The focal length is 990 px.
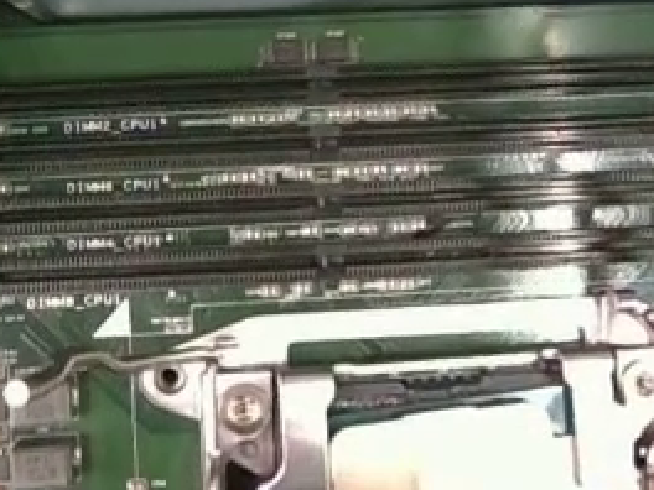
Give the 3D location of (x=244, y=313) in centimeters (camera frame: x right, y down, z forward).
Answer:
(-1.5, 1.2, 17.2)

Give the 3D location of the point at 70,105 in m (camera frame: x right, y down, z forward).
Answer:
(-0.044, -0.024, 0.166)

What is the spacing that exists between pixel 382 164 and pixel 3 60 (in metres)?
0.069

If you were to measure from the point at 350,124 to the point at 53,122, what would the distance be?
0.170ft

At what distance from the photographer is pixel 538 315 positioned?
17.8cm

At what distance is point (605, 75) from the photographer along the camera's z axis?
7.05 inches

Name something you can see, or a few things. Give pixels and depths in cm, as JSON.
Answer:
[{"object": "cpu cover", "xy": [618, 421], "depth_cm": 17.6}]

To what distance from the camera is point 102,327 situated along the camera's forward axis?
0.169m

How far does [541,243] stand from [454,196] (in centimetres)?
1.8

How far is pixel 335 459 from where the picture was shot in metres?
0.168

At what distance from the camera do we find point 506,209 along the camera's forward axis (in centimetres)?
17.7

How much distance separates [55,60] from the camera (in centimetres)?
16.6

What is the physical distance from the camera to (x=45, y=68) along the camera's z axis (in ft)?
0.545

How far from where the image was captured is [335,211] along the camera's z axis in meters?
0.173
